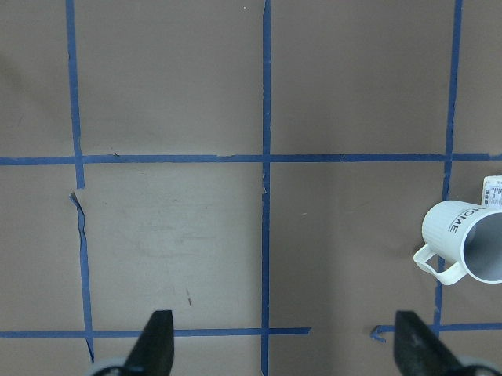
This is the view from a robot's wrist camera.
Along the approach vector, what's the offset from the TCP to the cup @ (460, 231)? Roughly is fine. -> about 24 centimetres
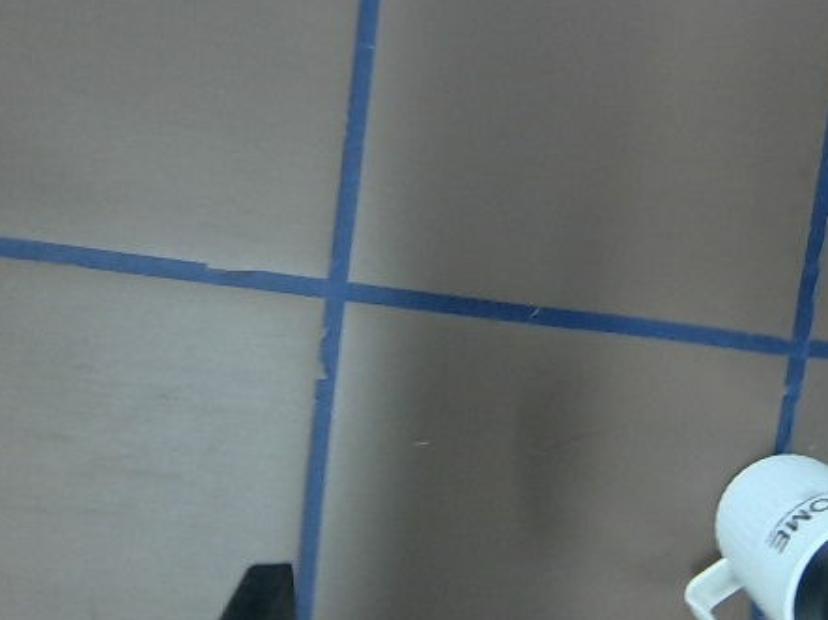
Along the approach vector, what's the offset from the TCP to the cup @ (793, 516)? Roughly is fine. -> about 22 centimetres
